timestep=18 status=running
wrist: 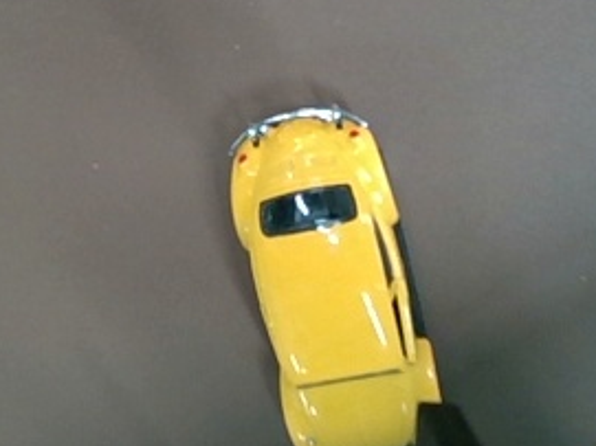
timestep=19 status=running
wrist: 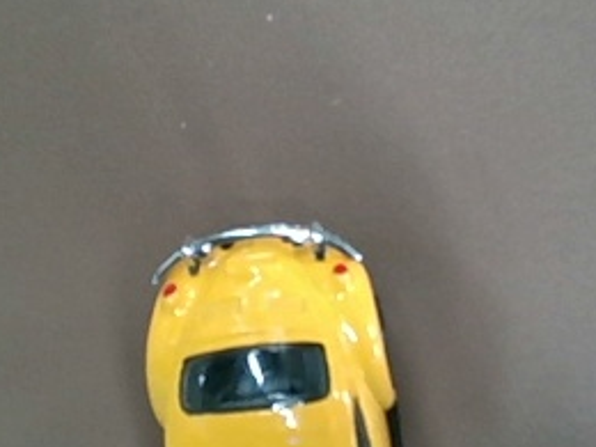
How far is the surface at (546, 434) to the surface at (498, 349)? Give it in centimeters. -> In the real scene, the surface at (546, 434) and the surface at (498, 349) are separated by 2 cm, point to point.
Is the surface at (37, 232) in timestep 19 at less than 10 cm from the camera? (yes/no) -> no
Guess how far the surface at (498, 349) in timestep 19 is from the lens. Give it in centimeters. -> Measured from the camera, the surface at (498, 349) in timestep 19 is 18 cm away.
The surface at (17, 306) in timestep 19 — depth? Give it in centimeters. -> Measured from the camera, the surface at (17, 306) in timestep 19 is 19 cm away.
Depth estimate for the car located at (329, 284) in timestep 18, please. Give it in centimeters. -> The car located at (329, 284) in timestep 18 has a depth from the camera of 24 cm.
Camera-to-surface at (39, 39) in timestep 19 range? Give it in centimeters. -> The surface at (39, 39) in timestep 19 sits 18 cm from the camera.
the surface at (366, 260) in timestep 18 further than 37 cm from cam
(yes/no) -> no
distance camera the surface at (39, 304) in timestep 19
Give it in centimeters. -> The surface at (39, 304) in timestep 19 lies at roughly 18 cm from the camera.
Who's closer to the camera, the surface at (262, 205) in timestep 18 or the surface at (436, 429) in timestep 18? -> The surface at (262, 205) in timestep 18 and the surface at (436, 429) in timestep 18 differ in depth, and the closer of them is the surface at (436, 429) in timestep 18.
